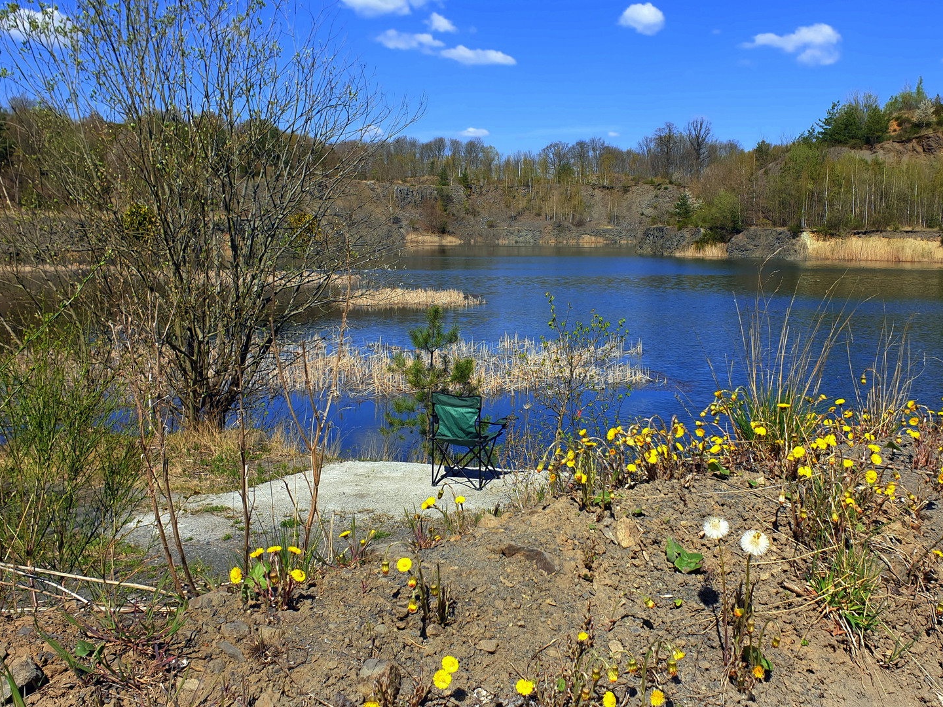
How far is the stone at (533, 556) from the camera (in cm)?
308.8
